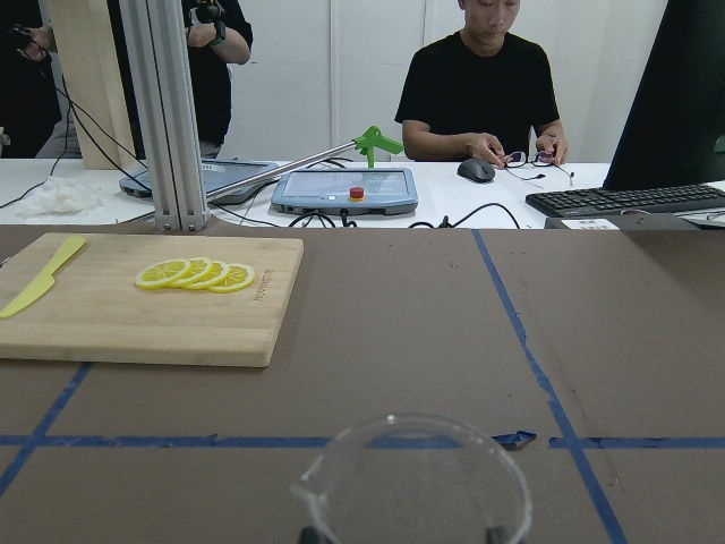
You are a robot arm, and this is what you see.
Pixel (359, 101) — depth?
248.9 centimeters
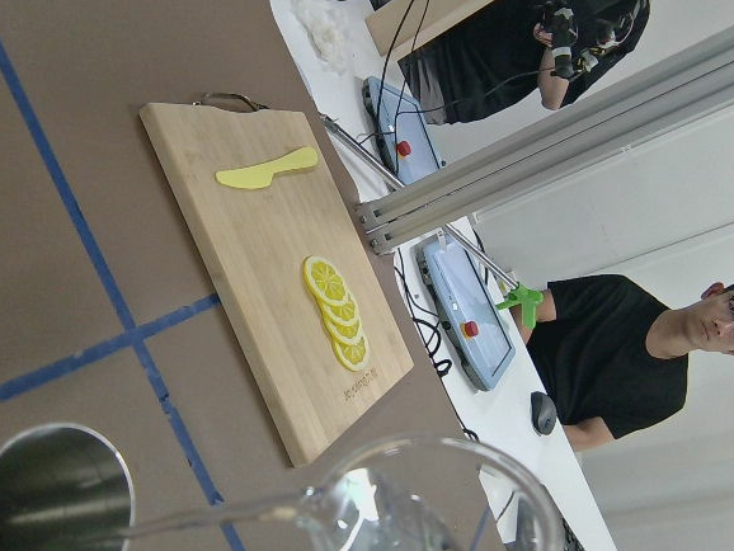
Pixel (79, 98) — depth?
45.1 centimeters
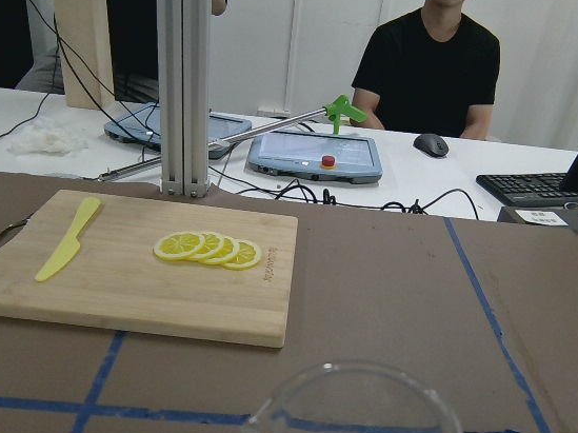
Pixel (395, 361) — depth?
47.7 centimeters
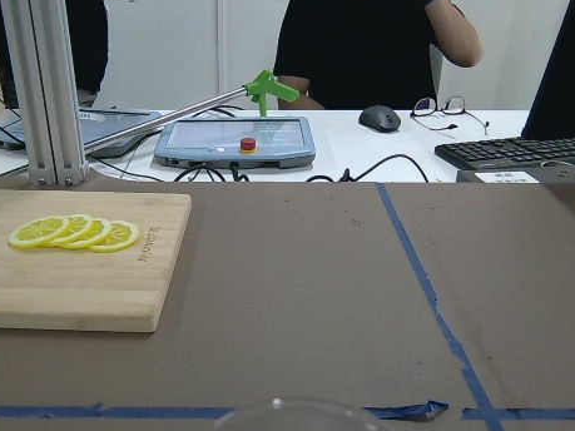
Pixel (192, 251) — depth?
57.7 centimeters
